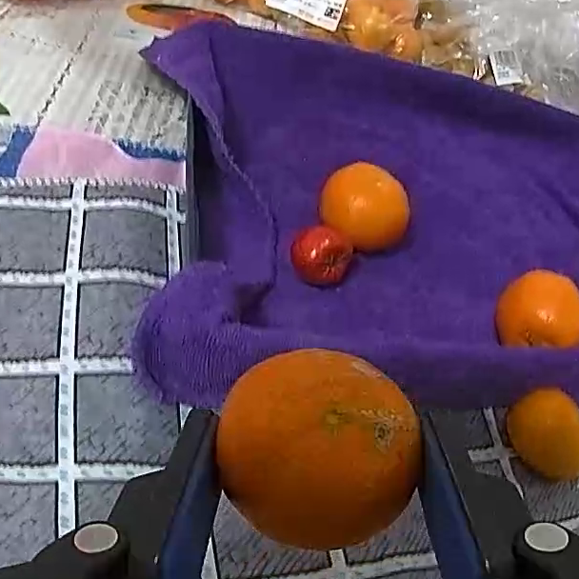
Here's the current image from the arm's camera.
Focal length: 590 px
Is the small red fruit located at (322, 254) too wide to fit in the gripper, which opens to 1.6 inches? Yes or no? no
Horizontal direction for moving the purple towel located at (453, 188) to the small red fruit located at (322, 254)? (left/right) left
